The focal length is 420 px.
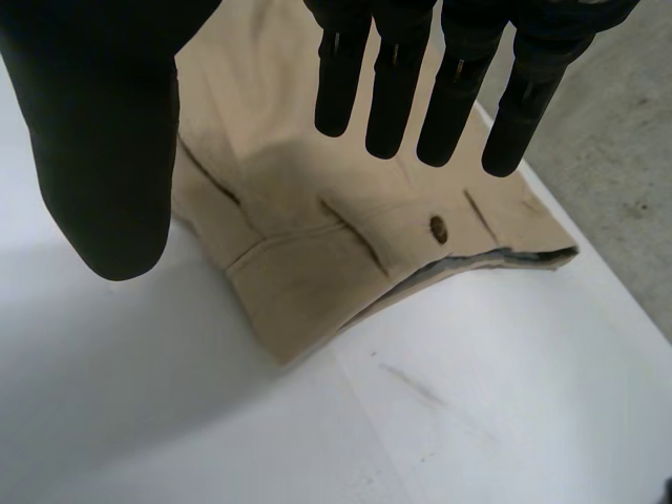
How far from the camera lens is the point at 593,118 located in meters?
0.54

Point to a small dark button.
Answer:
[437,229]

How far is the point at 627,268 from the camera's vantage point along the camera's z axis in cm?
53.6

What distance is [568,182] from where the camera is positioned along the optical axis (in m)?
0.57

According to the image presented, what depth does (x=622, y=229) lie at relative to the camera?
53.5 centimetres

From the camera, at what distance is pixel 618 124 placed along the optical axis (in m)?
0.52

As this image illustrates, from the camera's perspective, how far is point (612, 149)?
0.53 metres
